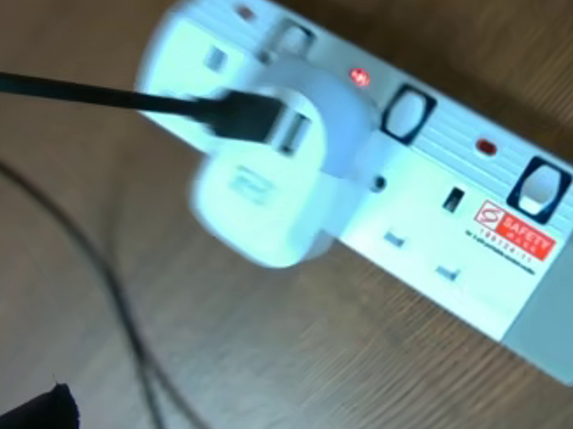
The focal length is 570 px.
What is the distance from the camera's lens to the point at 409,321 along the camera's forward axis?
0.233m

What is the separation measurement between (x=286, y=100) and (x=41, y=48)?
17.9 cm

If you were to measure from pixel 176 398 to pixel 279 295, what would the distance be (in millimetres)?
78

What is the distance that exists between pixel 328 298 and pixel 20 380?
0.187 meters

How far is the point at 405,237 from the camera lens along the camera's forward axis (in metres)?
0.206

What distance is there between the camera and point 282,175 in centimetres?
18.6

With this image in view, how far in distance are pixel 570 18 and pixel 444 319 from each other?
4.97 inches

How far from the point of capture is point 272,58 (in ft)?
0.728

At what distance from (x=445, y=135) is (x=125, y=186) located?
16.2 centimetres

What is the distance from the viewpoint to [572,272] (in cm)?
18.3

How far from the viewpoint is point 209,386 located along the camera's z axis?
0.276m

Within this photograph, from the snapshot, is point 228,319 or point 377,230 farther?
point 228,319

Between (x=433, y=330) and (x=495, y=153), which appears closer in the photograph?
(x=495, y=153)

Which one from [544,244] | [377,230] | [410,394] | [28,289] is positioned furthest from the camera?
[28,289]

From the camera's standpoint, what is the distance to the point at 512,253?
0.190m

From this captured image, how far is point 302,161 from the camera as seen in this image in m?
0.183

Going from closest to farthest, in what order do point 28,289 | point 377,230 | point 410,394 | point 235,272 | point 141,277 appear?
point 377,230
point 410,394
point 235,272
point 141,277
point 28,289

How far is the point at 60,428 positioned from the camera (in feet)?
0.308

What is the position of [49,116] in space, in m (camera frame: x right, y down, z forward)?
(-0.119, -0.050, 0.304)

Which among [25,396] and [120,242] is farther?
[25,396]

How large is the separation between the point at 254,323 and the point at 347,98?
12.4cm

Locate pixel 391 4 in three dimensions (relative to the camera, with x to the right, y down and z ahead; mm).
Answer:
(43, -86, 228)

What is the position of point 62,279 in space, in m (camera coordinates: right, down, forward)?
(-0.115, 0.034, 0.308)
